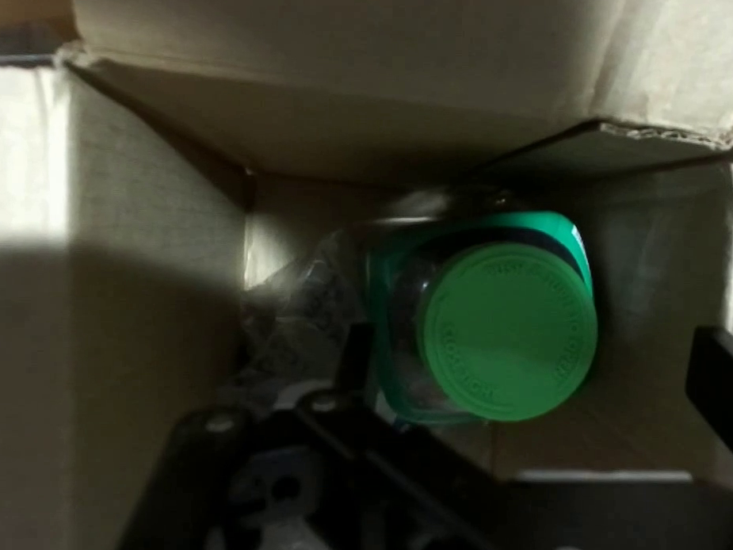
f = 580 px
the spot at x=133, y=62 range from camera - 14 cm.
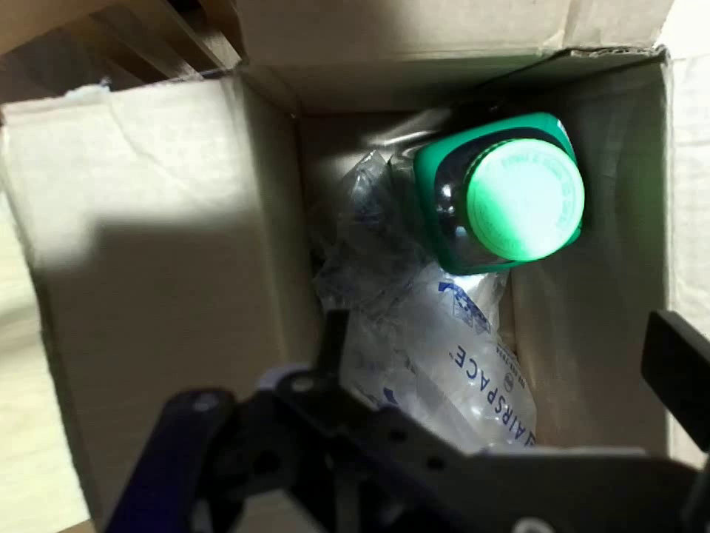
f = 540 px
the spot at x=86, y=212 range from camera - 22 cm.
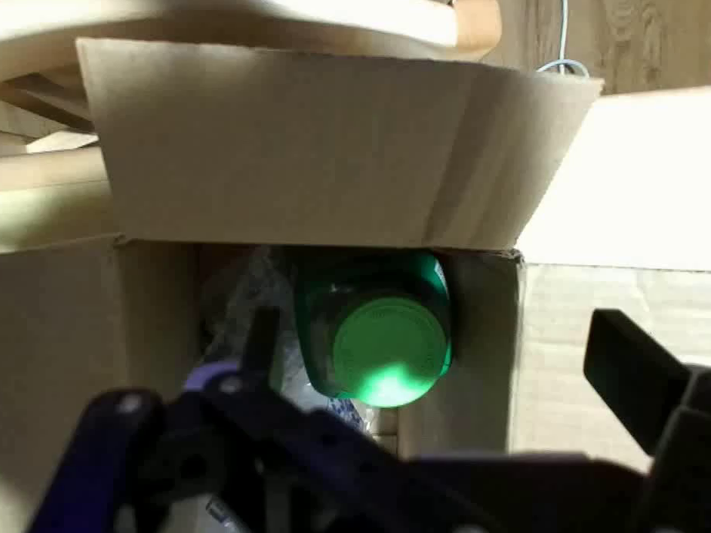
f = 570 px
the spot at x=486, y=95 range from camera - 19 cm.
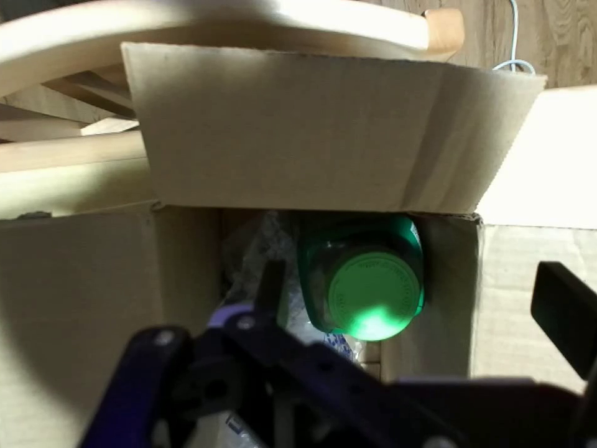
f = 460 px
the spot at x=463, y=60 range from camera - 122 cm.
